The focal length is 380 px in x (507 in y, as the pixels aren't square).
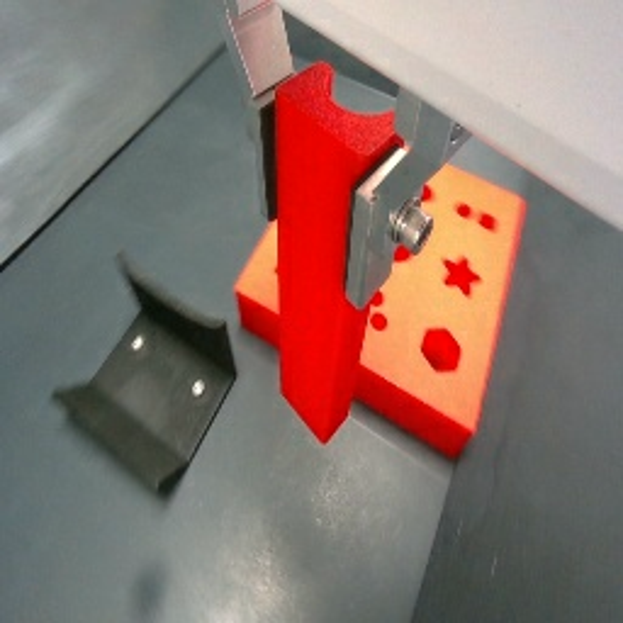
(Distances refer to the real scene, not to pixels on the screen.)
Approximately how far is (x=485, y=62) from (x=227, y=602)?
317 millimetres

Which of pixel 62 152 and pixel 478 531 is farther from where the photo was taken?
pixel 62 152

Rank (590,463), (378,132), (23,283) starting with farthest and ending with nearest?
(23,283), (590,463), (378,132)

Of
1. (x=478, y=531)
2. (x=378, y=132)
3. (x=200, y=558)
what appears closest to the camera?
(x=378, y=132)

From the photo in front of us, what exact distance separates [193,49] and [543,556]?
2.098ft

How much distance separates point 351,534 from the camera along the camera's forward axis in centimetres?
31.4

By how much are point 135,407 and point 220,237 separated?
17.6 cm

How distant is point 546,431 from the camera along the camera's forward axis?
291mm

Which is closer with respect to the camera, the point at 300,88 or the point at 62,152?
the point at 300,88

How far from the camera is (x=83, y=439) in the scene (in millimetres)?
345

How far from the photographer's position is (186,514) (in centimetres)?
31.8

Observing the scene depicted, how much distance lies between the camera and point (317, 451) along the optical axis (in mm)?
343

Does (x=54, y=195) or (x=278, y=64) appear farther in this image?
(x=54, y=195)

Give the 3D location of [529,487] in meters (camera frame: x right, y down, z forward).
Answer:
(0.165, 0.097, 0.276)

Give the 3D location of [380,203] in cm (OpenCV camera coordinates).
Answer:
(2.3, -2.5, 11.5)

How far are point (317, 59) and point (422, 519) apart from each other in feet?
1.749

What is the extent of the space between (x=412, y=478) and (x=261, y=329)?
174mm

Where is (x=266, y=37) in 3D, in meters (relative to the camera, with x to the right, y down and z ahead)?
(-0.013, -0.070, 0.128)

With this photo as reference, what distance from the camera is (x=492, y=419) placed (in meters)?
0.331

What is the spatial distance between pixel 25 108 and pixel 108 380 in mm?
285

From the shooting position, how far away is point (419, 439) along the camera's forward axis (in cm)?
34.8

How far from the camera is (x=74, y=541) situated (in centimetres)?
30.8

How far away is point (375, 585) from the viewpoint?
0.977ft
